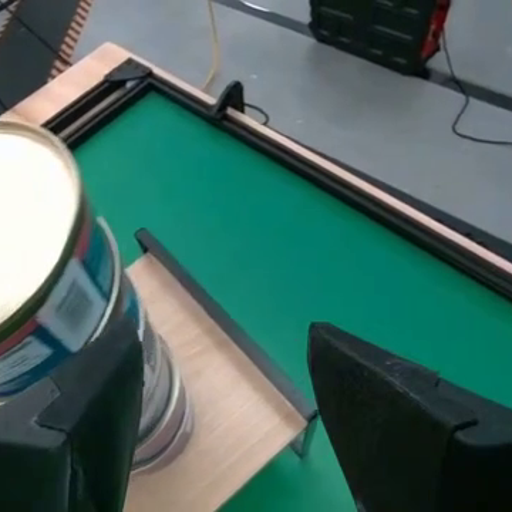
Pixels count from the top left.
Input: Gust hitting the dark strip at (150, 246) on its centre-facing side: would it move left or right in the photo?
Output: left
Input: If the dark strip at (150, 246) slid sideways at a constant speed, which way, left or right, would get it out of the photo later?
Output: right
